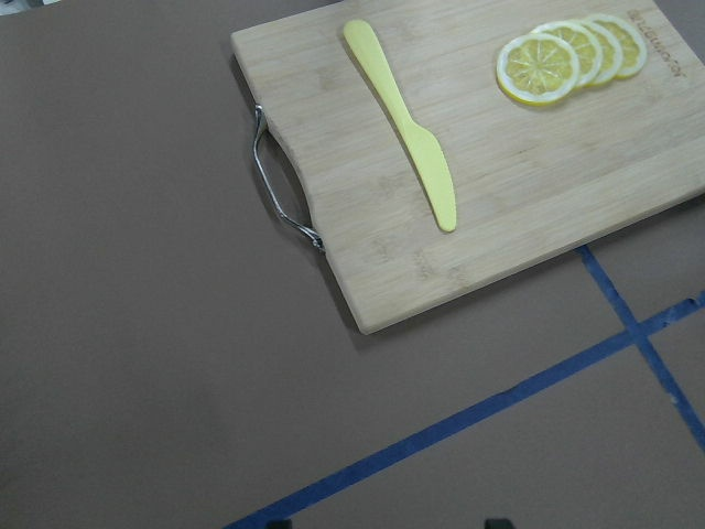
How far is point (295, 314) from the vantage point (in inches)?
12.69

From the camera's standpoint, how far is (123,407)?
29.8cm

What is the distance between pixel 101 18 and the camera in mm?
390

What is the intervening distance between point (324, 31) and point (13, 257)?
0.856 feet

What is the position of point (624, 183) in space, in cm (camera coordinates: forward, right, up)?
(35.2, 18.6, 5.8)

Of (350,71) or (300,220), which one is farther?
(350,71)

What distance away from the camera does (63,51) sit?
377 millimetres

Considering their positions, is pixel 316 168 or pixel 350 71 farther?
pixel 350 71

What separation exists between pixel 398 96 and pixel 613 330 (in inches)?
8.35

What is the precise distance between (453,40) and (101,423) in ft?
1.146

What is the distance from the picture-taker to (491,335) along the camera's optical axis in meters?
0.326

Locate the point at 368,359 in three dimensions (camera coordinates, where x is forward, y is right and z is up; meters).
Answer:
(0.316, 0.010, -0.057)

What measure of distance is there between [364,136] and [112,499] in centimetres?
26.7

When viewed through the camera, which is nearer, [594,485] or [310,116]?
[594,485]

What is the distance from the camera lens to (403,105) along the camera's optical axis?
35.5 cm

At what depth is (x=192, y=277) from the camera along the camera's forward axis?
32.6 cm

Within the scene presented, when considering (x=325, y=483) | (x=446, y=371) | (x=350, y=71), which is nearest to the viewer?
(x=325, y=483)

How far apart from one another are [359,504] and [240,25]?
1.146ft

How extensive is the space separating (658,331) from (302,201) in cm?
25.0

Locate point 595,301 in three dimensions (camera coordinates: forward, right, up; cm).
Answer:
(33.9, 16.0, -2.2)

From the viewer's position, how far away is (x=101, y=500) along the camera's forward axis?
281 mm

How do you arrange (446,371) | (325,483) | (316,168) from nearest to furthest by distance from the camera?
(325,483)
(446,371)
(316,168)

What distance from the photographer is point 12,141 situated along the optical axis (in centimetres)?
35.0
